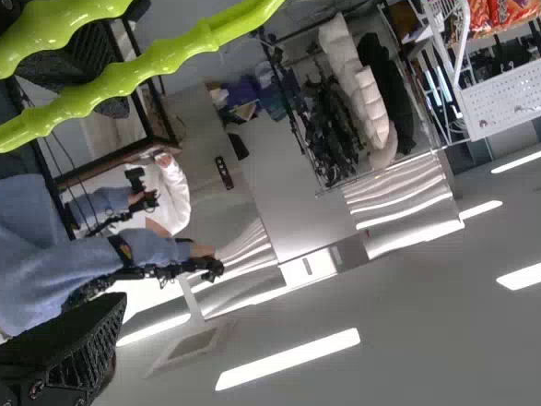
the spot at column 386, row 156 or the spot at column 138, row 147 nearer to camera

spot at column 138, row 147

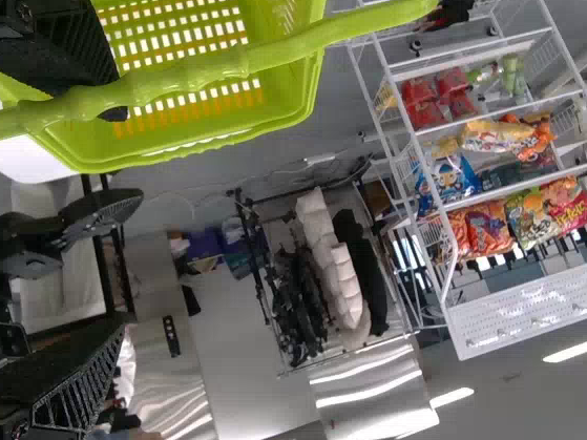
the spot at column 347, row 254 or the spot at column 117, row 173 nearer to camera

spot at column 117, row 173

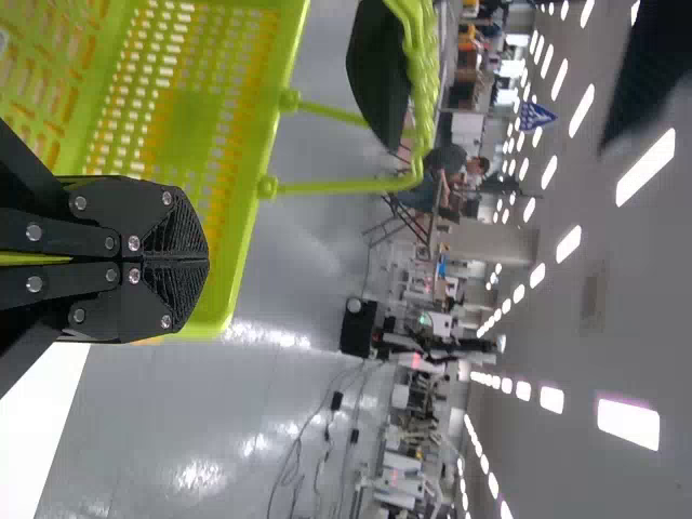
the spot at column 348, row 90 or the spot at column 82, row 87 nearer to camera

spot at column 82, row 87

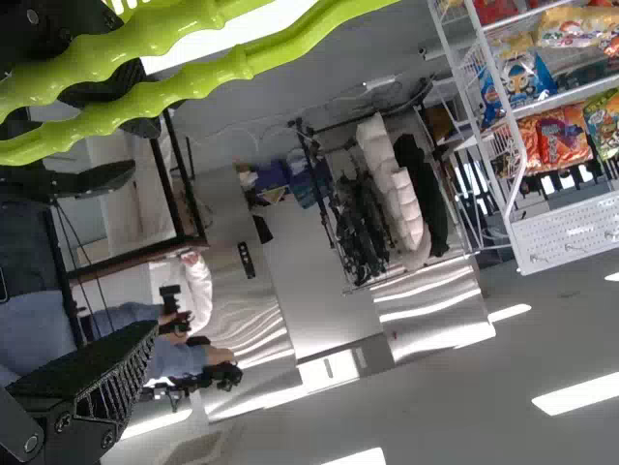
the spot at column 605, row 340 or the spot at column 534, row 295 nearer to camera

spot at column 605, row 340

